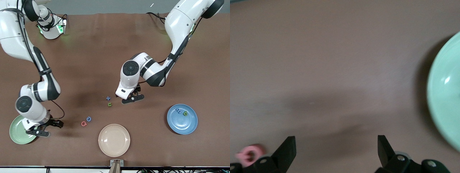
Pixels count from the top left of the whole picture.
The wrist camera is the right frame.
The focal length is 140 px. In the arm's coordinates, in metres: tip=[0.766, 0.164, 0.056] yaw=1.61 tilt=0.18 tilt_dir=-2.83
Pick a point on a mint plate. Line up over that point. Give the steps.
Mint plate: pixel (445, 94)
Going straight down, the gripper lands at: (340, 126)
Error right in the image ≈ 0.165 m
Error up in the image ≈ 0.051 m
Image right, in the arm's axes = (cos(yaw), sin(yaw)) = (cos(1.61), sin(1.61)) = (-0.039, 0.999)
Image up, in the arm's axes = (-sin(yaw), cos(yaw)) = (-0.999, -0.039)
Move = error right * image right + error up * image up = 0.165 * (-0.039, 0.999) + 0.051 * (-0.999, -0.039) = (-0.057, 0.163) m
Target = tip + move = (0.766, 0.164) + (-0.057, 0.163) = (0.709, 0.327) m
Length of the move = sqrt((-0.057)^2 + 0.163^2) = 0.173 m
Lined up before moving (within 0.02 m)? 0.173 >= 0.02, so no
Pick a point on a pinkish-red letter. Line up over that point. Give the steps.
Pinkish-red letter: pixel (250, 154)
Going straight down, the gripper lands at: (340, 126)
Error right in the image ≈ -0.146 m
Error up in the image ≈ -0.044 m
Image right, in the arm's axes = (cos(yaw), sin(yaw)) = (cos(1.61), sin(1.61)) = (-0.039, 0.999)
Image up, in the arm's axes = (-sin(yaw), cos(yaw)) = (-0.999, -0.039)
Move = error right * image right + error up * image up = -0.146 * (-0.039, 0.999) + (-0.044) * (-0.999, -0.039) = (0.050, -0.144) m
Target = tip + move = (0.766, 0.164) + (0.050, -0.144) = (0.816, 0.020) m
Length of the move = sqrt(0.050^2 + (-0.144)^2) = 0.152 m
Lined up before moving (within 0.02 m)? 0.152 >= 0.02, so no
